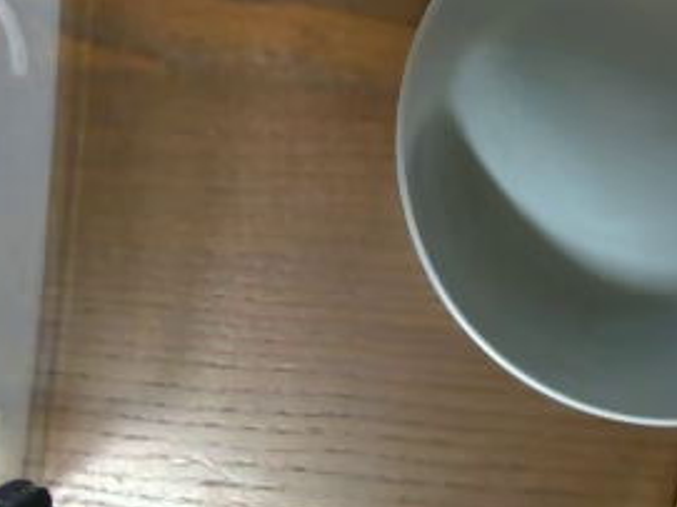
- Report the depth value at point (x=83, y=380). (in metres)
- 0.222 m
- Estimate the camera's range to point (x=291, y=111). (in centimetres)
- 21.4 cm
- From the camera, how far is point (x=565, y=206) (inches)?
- 8.4 in
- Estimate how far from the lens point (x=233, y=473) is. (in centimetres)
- 22.3 cm
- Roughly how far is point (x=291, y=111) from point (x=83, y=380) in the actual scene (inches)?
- 3.6 in
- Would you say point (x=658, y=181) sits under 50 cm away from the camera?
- yes
